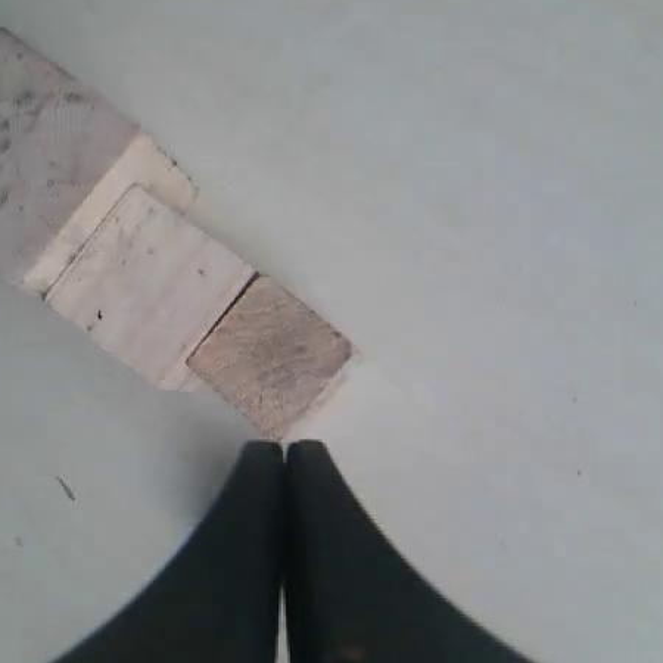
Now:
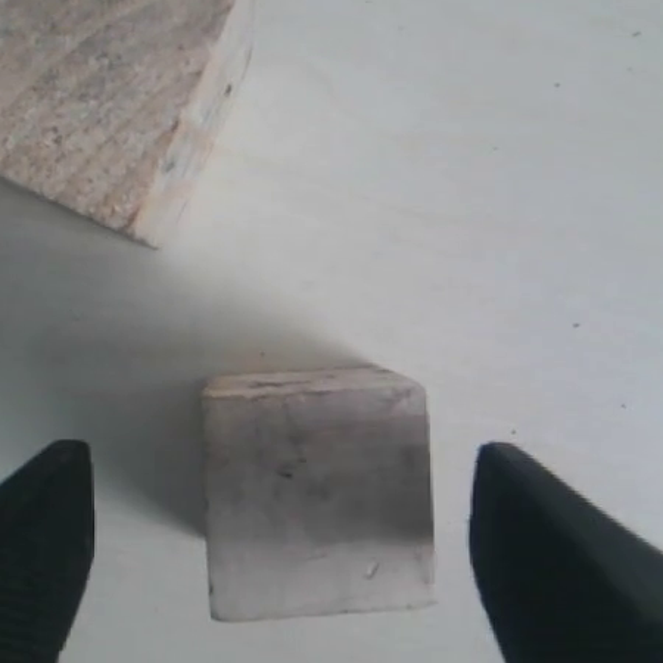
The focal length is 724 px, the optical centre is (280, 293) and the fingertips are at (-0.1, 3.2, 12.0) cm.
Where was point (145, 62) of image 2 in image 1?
[302, 379]
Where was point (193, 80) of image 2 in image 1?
[319, 391]
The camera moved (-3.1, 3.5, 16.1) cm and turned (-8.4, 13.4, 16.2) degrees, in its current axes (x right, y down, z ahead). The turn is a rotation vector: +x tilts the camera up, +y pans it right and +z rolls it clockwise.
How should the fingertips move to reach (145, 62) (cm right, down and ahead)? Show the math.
In image 1: (302, 379)
Lens distortion: small
Without the rotation = (302, 379) rotated by (8.4, -13.4, -16.2) degrees = (142, 288)
Shift in y = 288 - 62 = 226 px
Pixels from centre = 288 - 293 = -5 px
Depth = (focal length · move down - pixels from centre · move ahead) / shift = (724 · 3.5 - (-5) · 16.1) / 226 = (2534 - (-80.5)) / 226 = 2614.5 / 226 = 11.6 cm
Right of the camera = (x - centre x) · depth / focal length = (145 - 280) · 11.6 / 724 = -2.2 cm
Down from the camera = (y - centre y) · depth / focal length = (62 - 293) · 11.6 / 724 = -3.7 cm
From the fingertips = (right, down, depth) - fingertips = (-2.2, -3.7, 11.6) - (-0.1, 3.2, 12.0) = (-2.1, -6.9, -0.4) cm
Would the fingertips close on that exact spot? no
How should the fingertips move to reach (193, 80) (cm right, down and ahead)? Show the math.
In image 1: (319, 391)
Lens distortion: small
Without the rotation = (319, 391) rotated by (8.4, -13.4, -16.2) degrees = (162, 295)
Shift in y = 295 - 80 = 215 px
Pixels from centre = 295 - 293 = 2 px
Depth = (focal length · move down - pixels from centre · move ahead) / shift = (724 · 3.5 - 2 · 16.1) / 215 = (2534 - 32.2) / 215 = 2501.8 / 215 = 11.6 cm
Right of the camera = (x - centre x) · depth / focal length = (193 - 280) · 11.6 / 724 = -1.4 cm
Down from the camera = (y - centre y) · depth / focal length = (80 - 293) · 11.6 / 724 = -3.4 cm
From the fingertips = (right, down, depth) - fingertips = (-1.4, -3.4, 11.6) - (-0.1, 3.2, 12.0) = (-1.3, -6.6, -0.4) cm
Would the fingertips close on that exact spot? no
